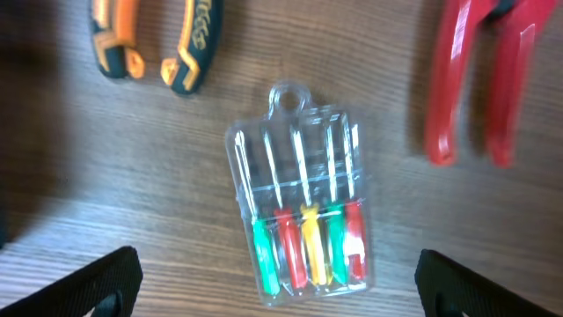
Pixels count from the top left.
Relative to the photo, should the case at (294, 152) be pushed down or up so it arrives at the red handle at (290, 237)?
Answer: Down
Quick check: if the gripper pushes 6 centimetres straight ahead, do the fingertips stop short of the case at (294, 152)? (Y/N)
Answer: Y
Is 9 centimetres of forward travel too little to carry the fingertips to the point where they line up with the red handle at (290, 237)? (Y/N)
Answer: N
